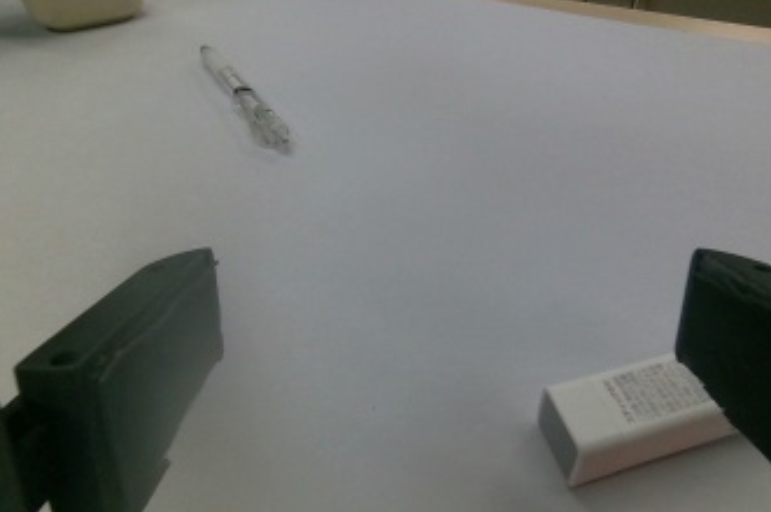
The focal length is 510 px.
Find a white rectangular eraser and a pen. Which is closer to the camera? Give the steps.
White rectangular eraser: at (627, 415), depth ≈ 12.3 cm
Pen: at (271, 129), depth ≈ 26.8 cm
Depths: 12.3 < 26.8
Closer: white rectangular eraser
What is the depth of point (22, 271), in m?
0.19
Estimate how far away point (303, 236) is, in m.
0.20
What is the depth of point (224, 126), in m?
0.27
